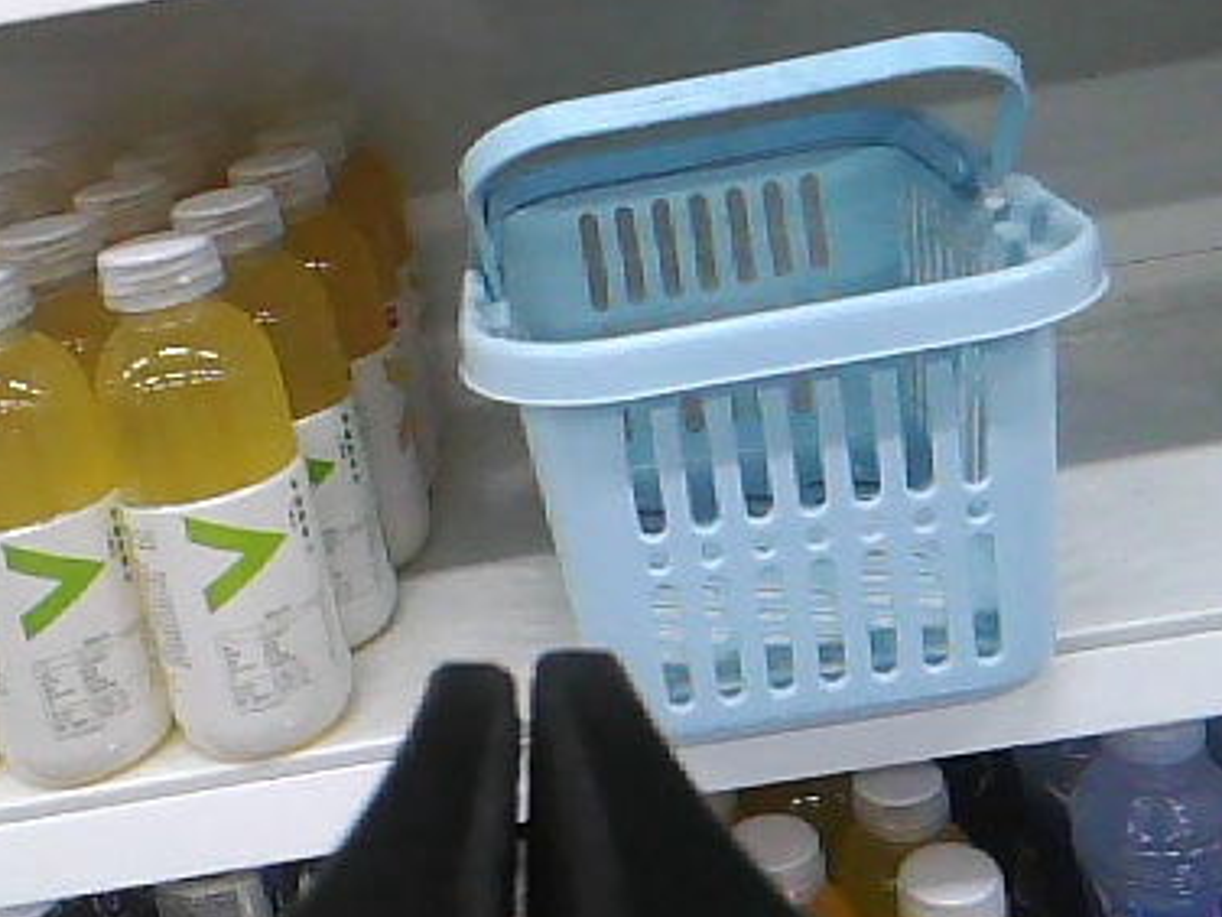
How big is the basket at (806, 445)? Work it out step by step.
True size ~ 20.9 cm
Opposite edges: (736, 72), (858, 715)
Size in pixels = sqrt((858 - 736)**2 + (715 - 72)**2) = 654 px
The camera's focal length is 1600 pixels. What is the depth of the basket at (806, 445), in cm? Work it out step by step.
Depth = focal length * true size / size in pixels = 1600 * 20.9 / 654 = 51.1 cm
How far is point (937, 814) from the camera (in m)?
0.665
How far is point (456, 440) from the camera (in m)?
0.821
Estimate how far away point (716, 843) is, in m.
0.089
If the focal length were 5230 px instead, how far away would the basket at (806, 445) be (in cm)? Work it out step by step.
Depth = focal length * true size / size in pixels = 5230 * 20.9 / 654 = 167.1 cm
